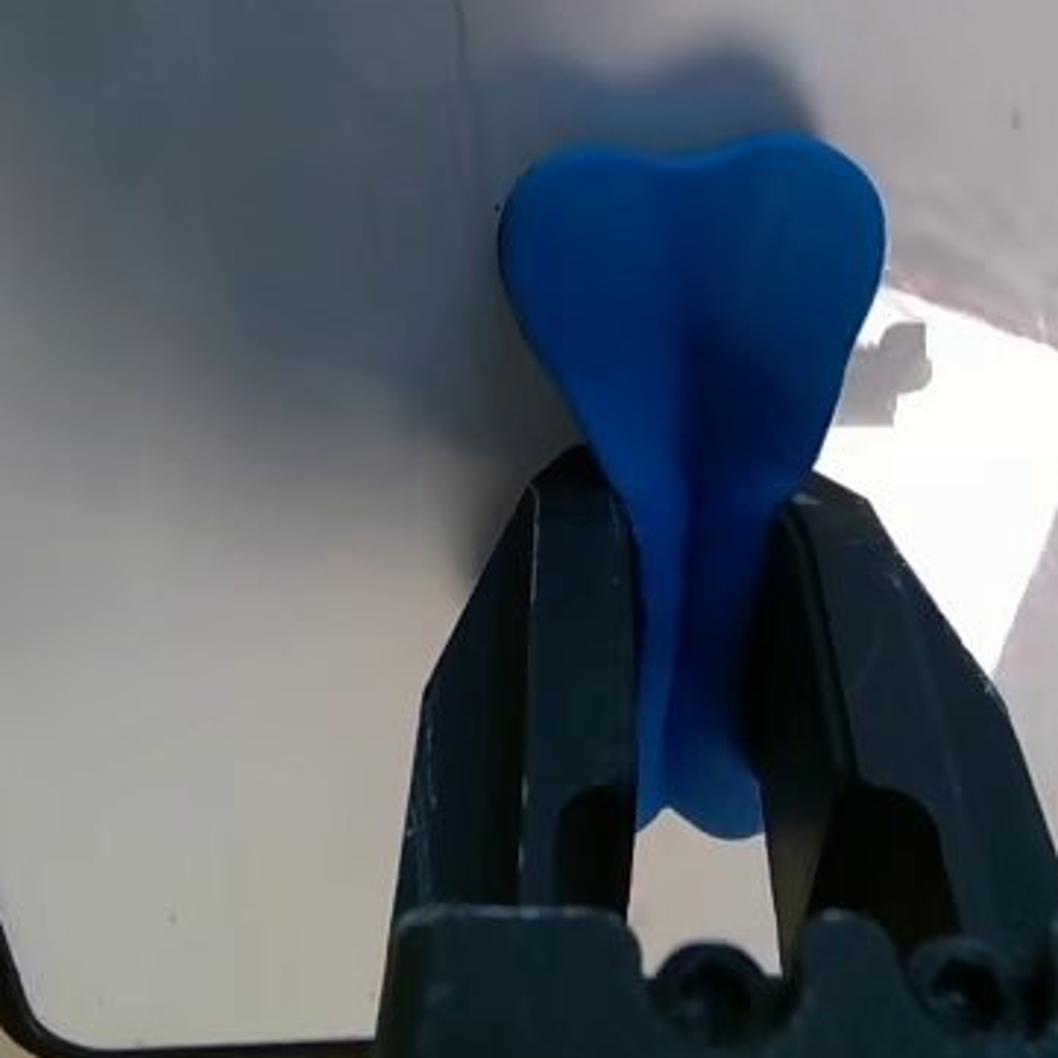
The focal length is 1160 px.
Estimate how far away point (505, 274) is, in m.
0.106
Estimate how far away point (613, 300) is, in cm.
10.6
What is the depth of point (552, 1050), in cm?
5.7
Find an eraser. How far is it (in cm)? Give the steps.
Position in the image: (698, 338)
Opposite edges: (687, 152), (733, 836)
Size in pixels = sqrt((733 - 687)^2 + (836 - 152)^2) = 686 px
Real size ≈ 6.9 cm
Depth = focal length * real size / size in pixels = 1160 * 6.9 / 686 = 11.7 cm
